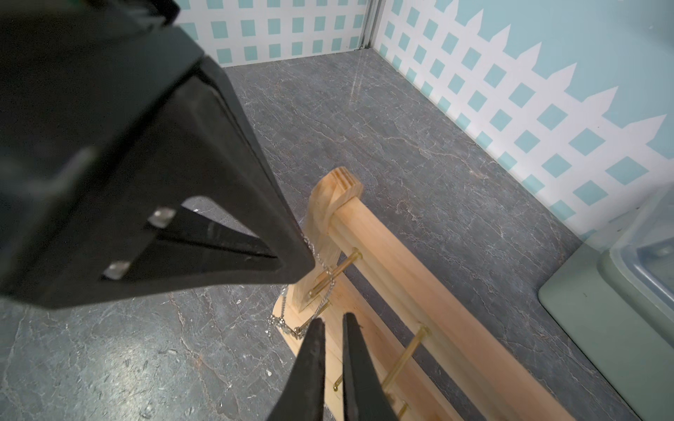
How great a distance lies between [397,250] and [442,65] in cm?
58.6

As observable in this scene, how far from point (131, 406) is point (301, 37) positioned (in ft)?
2.297

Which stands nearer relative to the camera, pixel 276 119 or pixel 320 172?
pixel 320 172

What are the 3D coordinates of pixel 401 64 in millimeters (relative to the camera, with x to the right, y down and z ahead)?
(190, -351, 636)

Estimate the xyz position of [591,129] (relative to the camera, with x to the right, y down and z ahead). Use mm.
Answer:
(408, -108, 369)

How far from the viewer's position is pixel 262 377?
0.224 metres

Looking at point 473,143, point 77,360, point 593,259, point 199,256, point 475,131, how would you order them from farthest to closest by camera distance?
point 475,131 > point 473,143 > point 593,259 > point 77,360 > point 199,256

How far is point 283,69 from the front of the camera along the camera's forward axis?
0.520 m

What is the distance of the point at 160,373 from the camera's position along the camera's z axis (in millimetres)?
214

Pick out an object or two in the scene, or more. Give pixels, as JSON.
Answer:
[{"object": "necklace", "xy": [318, 259]}]

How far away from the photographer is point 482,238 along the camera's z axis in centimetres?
35.7

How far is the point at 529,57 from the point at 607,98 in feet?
0.416

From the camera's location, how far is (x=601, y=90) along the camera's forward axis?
34.8 cm

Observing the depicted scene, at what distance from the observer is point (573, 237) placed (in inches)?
15.18

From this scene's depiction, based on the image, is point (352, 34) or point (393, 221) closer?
point (393, 221)

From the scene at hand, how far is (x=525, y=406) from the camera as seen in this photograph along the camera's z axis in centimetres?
8.1

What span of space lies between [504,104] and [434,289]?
51.4 centimetres

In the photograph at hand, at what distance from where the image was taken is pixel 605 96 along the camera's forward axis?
34.6 centimetres
